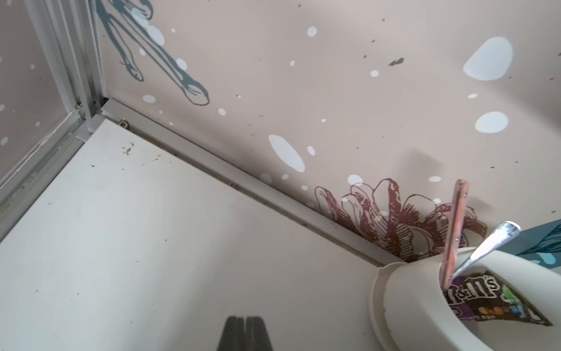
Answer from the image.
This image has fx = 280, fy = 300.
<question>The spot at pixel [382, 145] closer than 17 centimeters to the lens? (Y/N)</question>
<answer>N</answer>
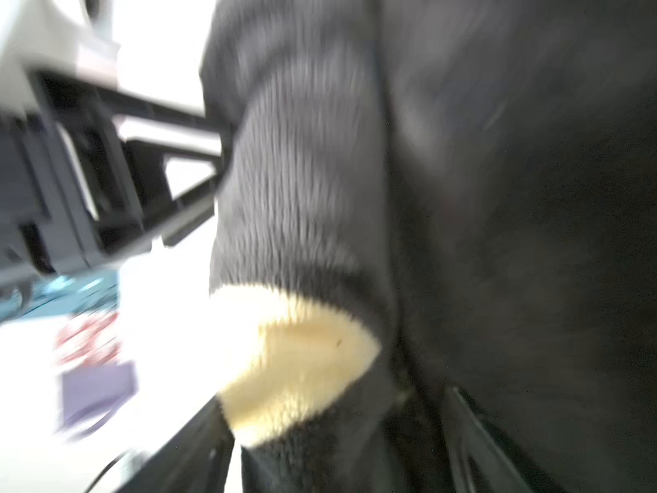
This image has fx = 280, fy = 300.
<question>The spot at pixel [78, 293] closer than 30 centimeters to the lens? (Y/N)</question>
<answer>N</answer>
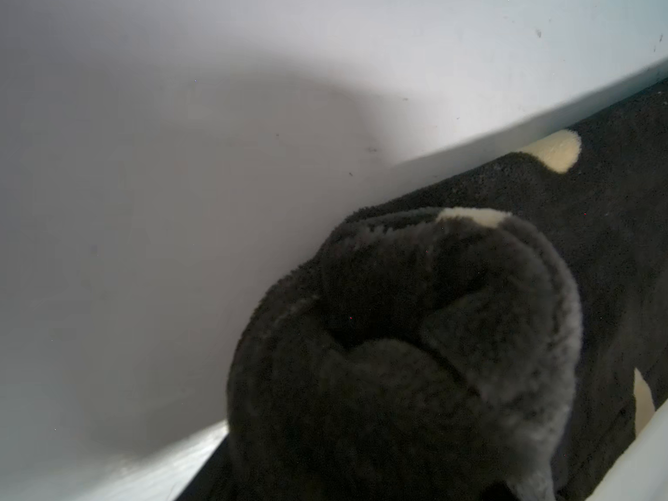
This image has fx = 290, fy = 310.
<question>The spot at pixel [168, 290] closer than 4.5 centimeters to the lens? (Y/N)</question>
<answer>N</answer>
